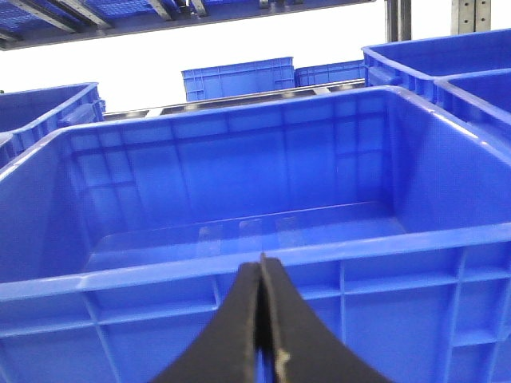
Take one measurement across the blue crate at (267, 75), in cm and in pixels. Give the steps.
Physical size ≈ 41.8 cm
Edge pixels: (184, 86), (293, 72)
Apparent size = √((293 - 184)² + (86 - 72)²) = 110 px
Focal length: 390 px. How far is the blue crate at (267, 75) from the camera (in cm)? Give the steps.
Distance = focal length × physical size / apparent size = 390 × 41.8 / 110 = 148.2 cm
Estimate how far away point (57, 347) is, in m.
0.229
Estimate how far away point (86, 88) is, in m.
0.737
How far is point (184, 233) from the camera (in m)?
0.534
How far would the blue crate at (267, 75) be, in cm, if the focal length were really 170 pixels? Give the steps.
Distance = focal length × physical size / apparent size = 170 × 41.8 / 110 = 64.6 cm
